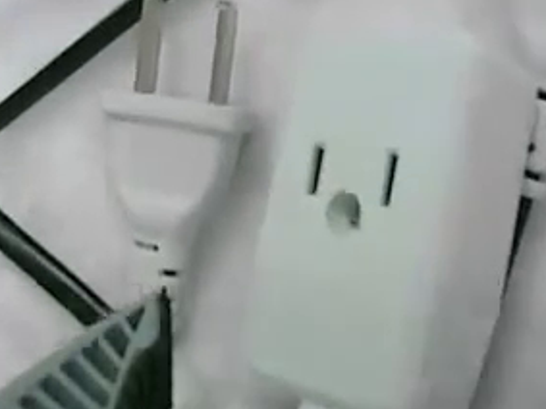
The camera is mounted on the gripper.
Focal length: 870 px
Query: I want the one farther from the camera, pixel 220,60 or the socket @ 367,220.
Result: Pixel 220,60 is further away.
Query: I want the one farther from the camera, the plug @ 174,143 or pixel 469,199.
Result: The plug @ 174,143 is further away.
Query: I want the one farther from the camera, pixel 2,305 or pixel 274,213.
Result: Pixel 2,305 is further away.
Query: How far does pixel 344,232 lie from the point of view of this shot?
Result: Maybe 113 mm.
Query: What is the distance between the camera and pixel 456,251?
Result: It's about 109 mm away.
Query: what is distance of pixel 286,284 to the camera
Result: I'd estimate 118 mm.
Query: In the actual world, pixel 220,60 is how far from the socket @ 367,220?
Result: I'd say 42 mm.
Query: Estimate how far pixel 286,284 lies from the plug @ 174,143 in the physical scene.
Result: Around 31 mm.
